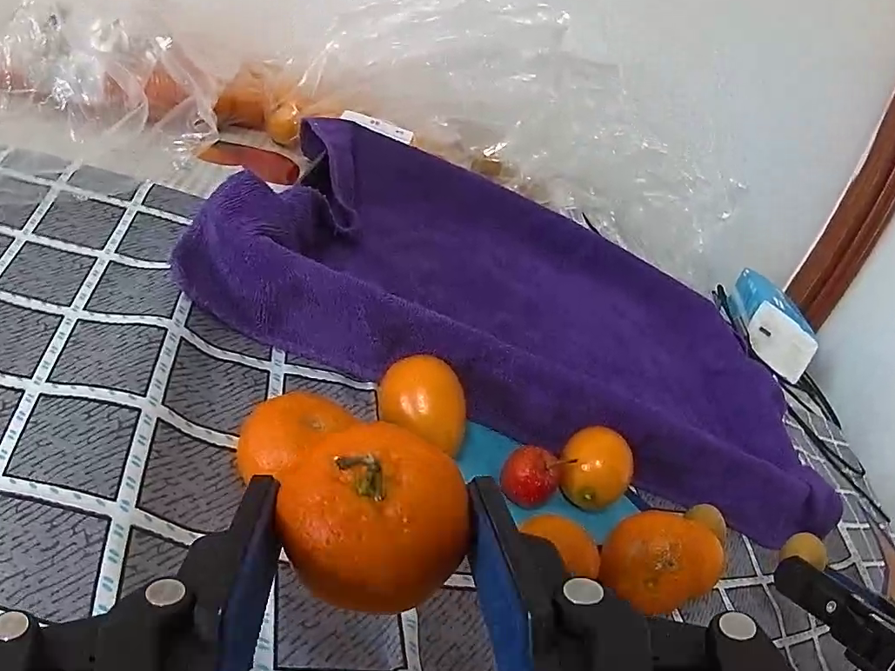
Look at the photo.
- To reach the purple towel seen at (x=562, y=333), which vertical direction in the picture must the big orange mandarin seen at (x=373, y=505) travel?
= up
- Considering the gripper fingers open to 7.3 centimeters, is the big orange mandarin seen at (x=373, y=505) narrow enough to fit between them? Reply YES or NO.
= YES
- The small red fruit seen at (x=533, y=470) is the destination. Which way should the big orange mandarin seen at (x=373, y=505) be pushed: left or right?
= right
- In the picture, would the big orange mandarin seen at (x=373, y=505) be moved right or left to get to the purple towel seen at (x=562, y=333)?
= right
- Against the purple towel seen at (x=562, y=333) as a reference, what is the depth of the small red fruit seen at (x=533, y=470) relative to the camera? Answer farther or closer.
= closer
